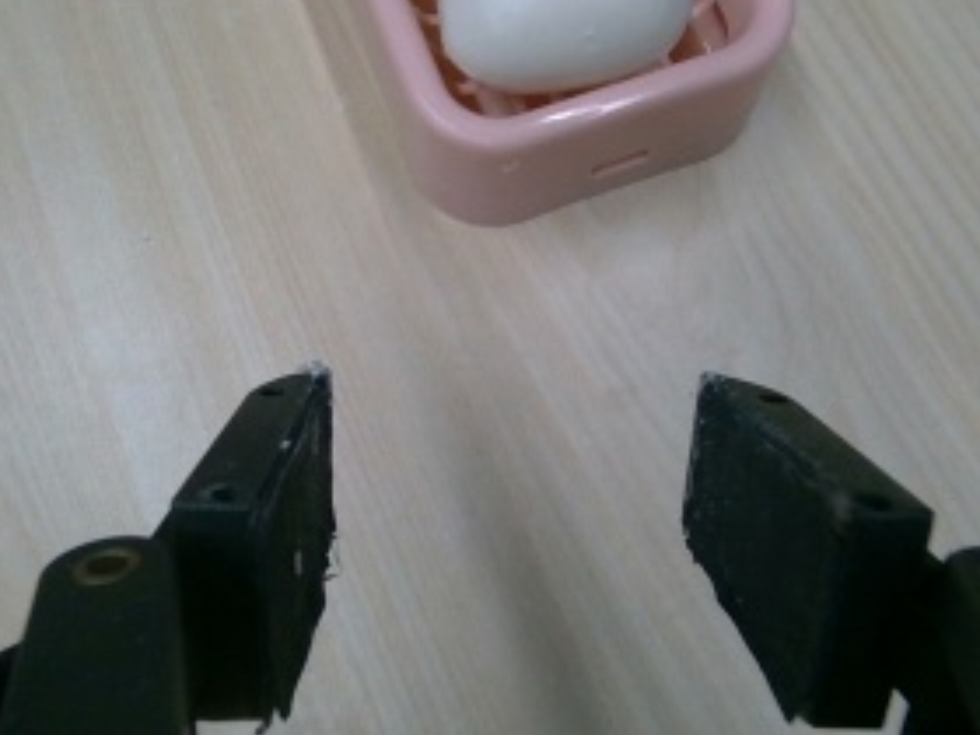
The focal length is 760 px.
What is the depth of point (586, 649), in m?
0.160
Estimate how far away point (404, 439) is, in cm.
17.2
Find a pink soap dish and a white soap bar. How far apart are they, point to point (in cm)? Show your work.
Pink soap dish: pixel (512, 155), depth ≈ 15.4 cm
White soap bar: pixel (565, 19), depth ≈ 14.5 cm
Difference in the image plane ≈ 2.5 cm
Depth difference = 15.4 - 14.5 = 0.9 cm
Total distance = sqrt(difference in the image plane^2 + depth difference^2) = sqrt(2.5^2 + 0.9^2) = 2.7 cm
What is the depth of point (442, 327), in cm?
17.8
